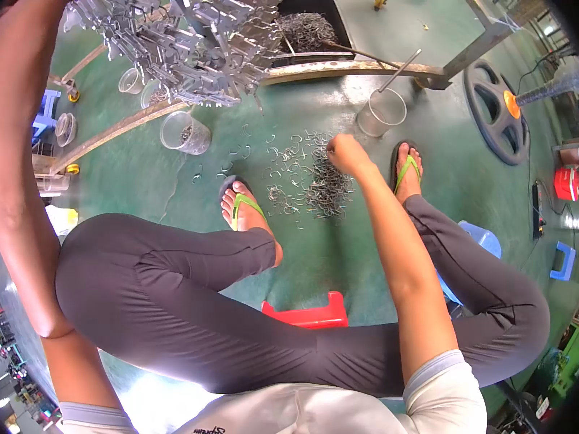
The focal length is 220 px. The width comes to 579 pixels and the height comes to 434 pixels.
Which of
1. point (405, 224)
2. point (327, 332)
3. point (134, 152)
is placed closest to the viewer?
point (405, 224)

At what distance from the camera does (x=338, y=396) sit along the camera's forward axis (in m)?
0.20

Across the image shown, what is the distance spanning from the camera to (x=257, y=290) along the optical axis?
65.1 cm

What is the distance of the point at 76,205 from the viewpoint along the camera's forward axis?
0.67m

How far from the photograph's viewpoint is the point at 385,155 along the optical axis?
60.4cm

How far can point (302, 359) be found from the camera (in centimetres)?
33.2

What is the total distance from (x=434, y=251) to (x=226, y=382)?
0.45 m

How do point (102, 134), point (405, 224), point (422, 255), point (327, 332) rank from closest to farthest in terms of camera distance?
point (422, 255)
point (405, 224)
point (327, 332)
point (102, 134)

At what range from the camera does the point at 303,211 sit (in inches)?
24.49

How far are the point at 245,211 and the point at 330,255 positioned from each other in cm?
27.2

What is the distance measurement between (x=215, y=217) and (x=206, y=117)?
1.013 feet

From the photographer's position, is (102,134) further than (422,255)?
Yes

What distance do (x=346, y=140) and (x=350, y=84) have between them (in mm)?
276

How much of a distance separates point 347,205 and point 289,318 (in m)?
0.34

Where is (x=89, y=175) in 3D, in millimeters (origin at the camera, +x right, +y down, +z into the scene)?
(-839, -175, 644)

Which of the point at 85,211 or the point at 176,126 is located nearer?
the point at 176,126

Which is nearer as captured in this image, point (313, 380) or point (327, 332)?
point (313, 380)

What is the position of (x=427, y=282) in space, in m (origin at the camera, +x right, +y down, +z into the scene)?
(0.201, 0.094, 0.268)

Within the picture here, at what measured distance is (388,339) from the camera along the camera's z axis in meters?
0.32

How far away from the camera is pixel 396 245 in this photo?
31.9cm

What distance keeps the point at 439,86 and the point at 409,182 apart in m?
0.33

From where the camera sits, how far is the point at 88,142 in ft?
1.54

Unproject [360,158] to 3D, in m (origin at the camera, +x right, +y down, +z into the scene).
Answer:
(0.148, -0.121, 0.433)
